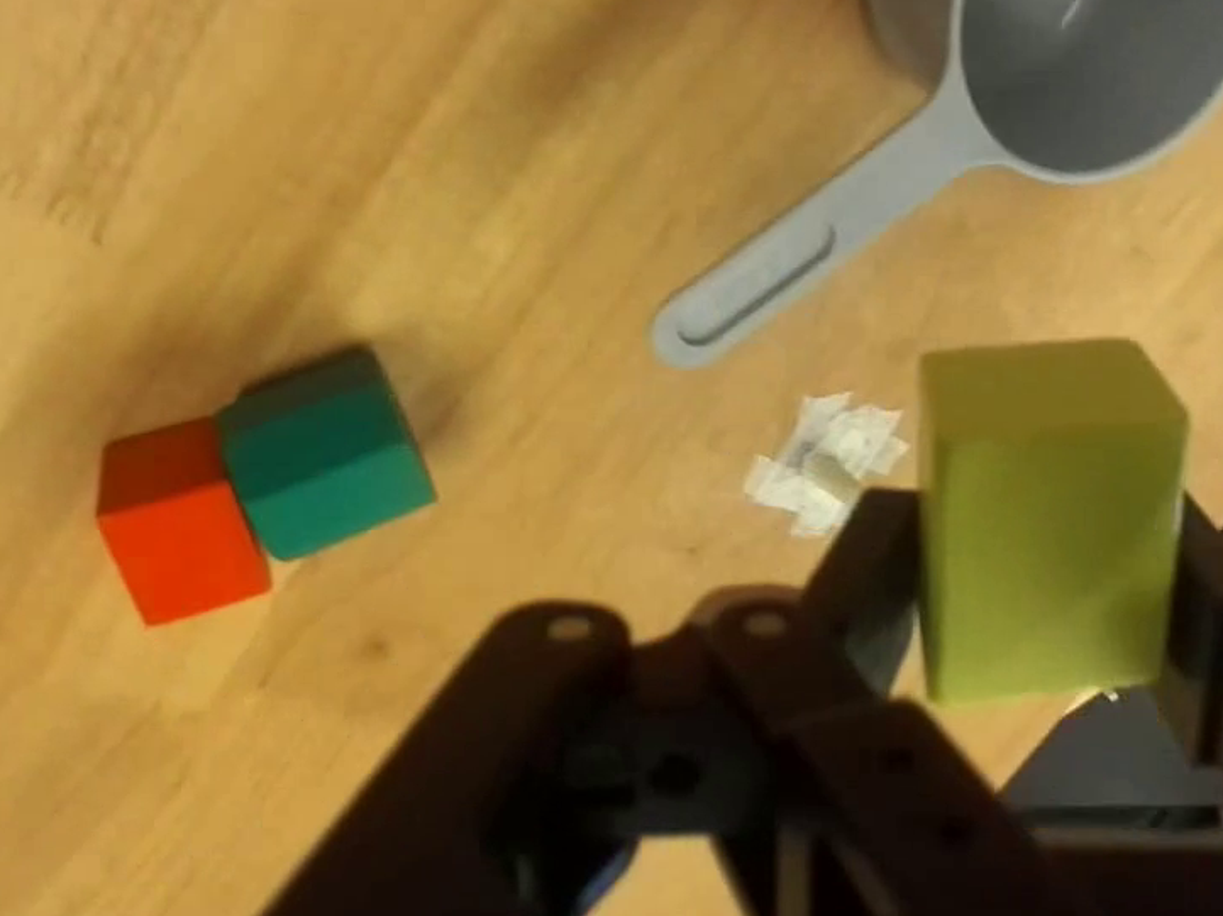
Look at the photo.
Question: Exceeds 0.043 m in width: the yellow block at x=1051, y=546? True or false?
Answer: False.

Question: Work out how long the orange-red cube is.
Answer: 0.04 m.

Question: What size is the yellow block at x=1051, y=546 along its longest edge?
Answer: 0.04 m.

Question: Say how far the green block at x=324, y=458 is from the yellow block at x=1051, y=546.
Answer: 0.19 m.

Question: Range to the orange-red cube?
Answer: 0.27 m.

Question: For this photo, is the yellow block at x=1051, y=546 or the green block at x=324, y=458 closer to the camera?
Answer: The yellow block.

